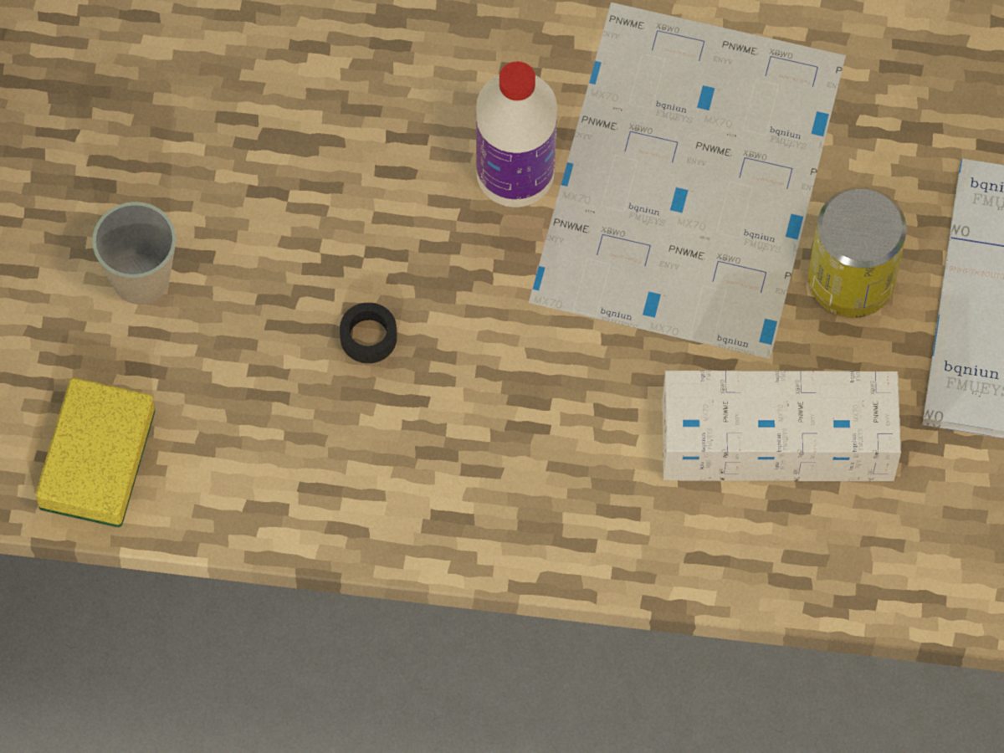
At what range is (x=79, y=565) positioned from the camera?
13.662ft

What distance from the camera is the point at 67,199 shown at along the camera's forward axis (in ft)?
11.932

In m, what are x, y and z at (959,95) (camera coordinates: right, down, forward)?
(0.396, -0.243, 3.682)

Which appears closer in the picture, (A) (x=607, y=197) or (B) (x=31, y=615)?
(A) (x=607, y=197)

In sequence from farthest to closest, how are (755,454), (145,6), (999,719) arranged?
(999,719)
(145,6)
(755,454)

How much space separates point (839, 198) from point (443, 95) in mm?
379

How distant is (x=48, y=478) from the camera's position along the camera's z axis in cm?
350.1

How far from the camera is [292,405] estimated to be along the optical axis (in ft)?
11.690

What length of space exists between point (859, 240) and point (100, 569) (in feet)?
3.274

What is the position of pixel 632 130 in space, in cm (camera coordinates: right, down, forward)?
(11.2, -21.3, 366.6)

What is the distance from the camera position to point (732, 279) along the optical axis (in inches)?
142.18

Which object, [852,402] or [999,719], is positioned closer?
[852,402]

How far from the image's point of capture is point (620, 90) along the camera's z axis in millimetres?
3681

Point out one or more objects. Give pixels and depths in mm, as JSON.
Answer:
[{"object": "sponge", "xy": [95, 453], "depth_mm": 3511}]

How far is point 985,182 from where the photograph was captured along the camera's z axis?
11.918ft

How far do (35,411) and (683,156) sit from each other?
1.958 feet

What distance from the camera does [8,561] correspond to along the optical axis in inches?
163.98

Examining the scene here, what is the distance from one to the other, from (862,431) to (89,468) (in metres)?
0.637
